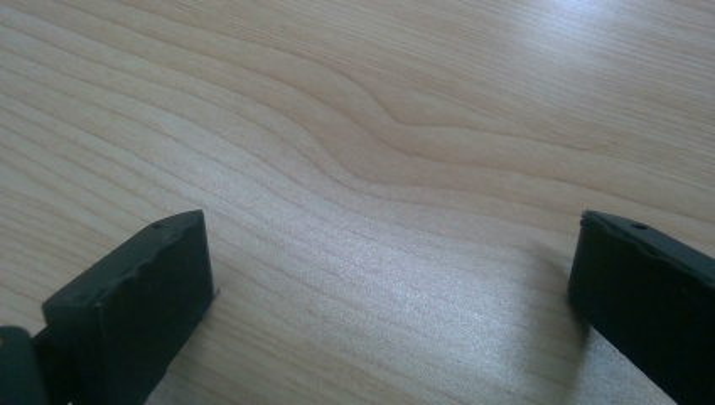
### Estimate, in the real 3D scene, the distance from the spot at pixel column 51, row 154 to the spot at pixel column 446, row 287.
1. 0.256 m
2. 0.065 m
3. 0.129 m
3. 0.129 m

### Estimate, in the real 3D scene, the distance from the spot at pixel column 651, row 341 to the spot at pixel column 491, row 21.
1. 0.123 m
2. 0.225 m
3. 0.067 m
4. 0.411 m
1. 0.123 m

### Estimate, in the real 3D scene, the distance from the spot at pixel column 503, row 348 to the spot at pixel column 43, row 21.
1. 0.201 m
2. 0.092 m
1. 0.201 m

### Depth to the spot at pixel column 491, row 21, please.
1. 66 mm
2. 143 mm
2. 143 mm

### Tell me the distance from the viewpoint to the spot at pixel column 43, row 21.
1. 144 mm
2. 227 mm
1. 144 mm

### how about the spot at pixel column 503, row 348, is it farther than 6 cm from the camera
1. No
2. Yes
2. Yes

